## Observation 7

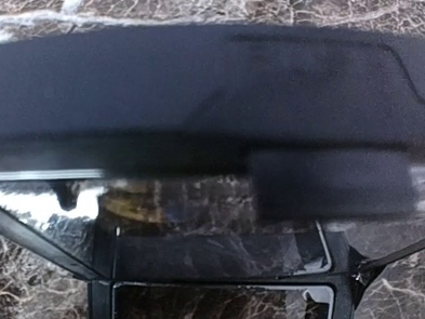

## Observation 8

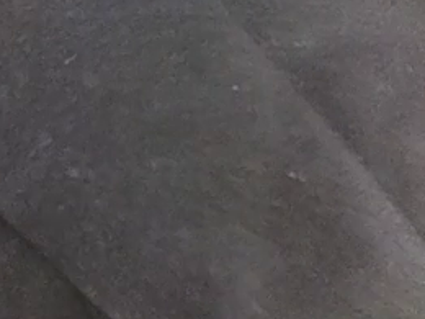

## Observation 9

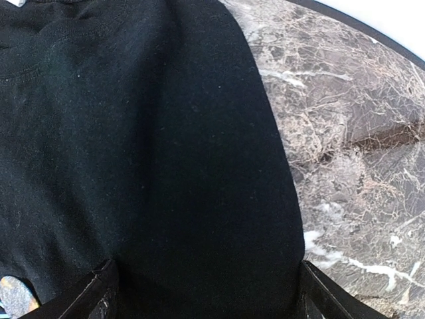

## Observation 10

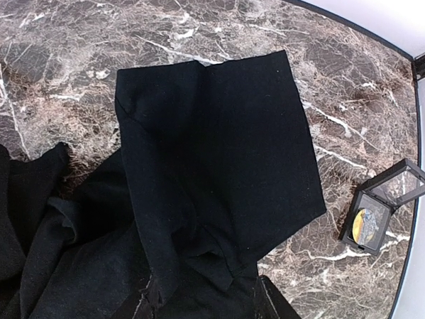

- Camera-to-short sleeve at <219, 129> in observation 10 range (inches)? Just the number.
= 9.7
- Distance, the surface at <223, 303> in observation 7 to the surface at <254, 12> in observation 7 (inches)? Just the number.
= 3.2
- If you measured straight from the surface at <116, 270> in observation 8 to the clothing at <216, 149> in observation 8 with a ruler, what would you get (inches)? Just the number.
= 1.3
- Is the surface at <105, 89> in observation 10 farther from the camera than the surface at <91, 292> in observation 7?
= Yes.
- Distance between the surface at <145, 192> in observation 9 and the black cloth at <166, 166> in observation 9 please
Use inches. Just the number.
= 0.6
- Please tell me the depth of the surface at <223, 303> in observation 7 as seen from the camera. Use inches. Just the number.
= 3.8
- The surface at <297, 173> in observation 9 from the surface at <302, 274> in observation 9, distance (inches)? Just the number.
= 1.9
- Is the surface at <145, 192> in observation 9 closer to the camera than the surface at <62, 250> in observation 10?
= Yes.
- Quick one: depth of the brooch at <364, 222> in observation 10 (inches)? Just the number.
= 9.5
